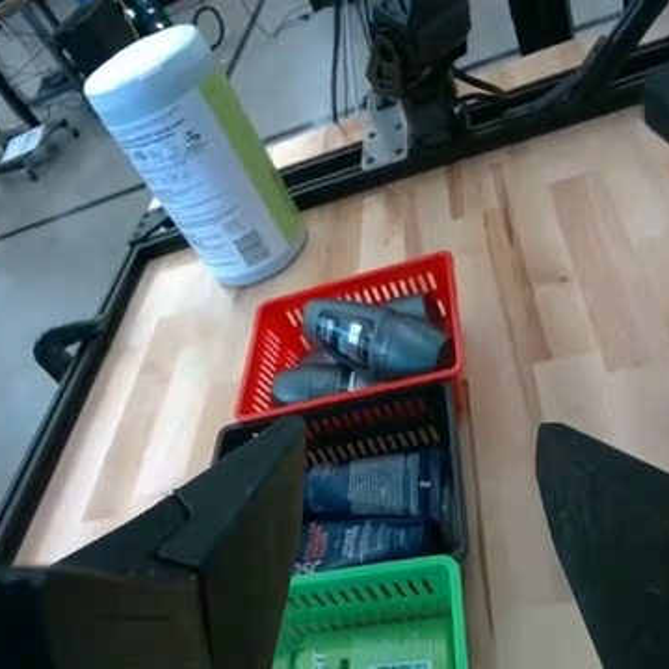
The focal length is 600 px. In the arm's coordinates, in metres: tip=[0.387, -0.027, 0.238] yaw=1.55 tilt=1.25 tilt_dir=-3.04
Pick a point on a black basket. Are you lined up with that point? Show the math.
Black basket: at (367, 428)
Going straight down, the gripper lands: below the picture
Error right in the picture ≈ -0.079 m
Error up in the picture ≈ 0.187 m
Picture right, in the arm's axes = (cos(yaw), sin(yaw)) = (cos(1.55), sin(1.55)) = (0.021, 1.000)
Picture up, in the arm's axes = (-sin(yaw), cos(yaw)) = (-1.000, 0.021)
Move = error right × picture right + error up × picture up = -0.079 × (0.021, 1.000) + 0.187 × (-1.000, 0.021) = (-0.189, -0.075) m
Target = tip + move = (0.387, -0.027) + (-0.189, -0.075) = (0.198, -0.102) m
Distance to move = √((-0.189)² + (-0.075)²) = 0.203 m
Lined up (within 0.02 m)? 0.203 ≥ 0.02, so no
